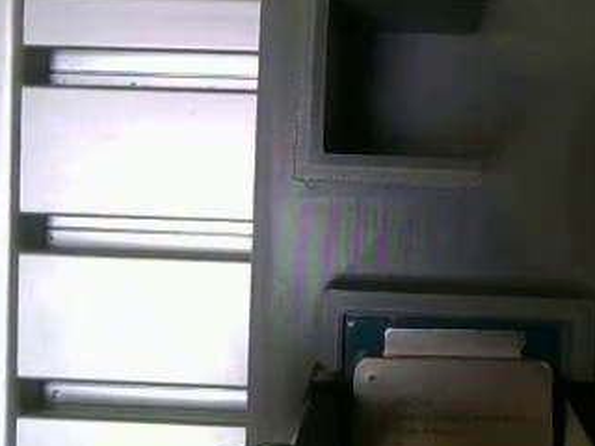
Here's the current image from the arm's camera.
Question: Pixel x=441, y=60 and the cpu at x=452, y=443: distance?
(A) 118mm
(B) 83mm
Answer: B

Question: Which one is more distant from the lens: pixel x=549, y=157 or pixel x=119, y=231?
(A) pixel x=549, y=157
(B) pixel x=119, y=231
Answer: B

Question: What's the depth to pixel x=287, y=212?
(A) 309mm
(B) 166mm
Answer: B

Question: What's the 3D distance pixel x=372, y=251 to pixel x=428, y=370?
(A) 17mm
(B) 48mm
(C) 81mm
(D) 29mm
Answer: D

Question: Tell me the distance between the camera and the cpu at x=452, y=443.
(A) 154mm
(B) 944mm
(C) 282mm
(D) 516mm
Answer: A

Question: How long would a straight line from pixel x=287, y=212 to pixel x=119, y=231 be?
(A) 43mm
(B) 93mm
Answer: A

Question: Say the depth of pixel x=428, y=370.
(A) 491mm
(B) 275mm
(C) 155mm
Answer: C

